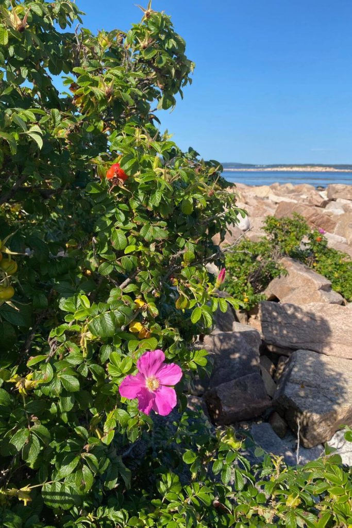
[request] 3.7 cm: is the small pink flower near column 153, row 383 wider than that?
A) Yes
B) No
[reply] A)
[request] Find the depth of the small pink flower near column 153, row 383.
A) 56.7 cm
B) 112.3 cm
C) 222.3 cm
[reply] A)
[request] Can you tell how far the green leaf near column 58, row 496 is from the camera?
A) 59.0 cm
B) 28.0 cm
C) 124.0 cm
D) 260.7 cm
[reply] A)
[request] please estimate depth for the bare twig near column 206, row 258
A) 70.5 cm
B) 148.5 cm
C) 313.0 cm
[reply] A)
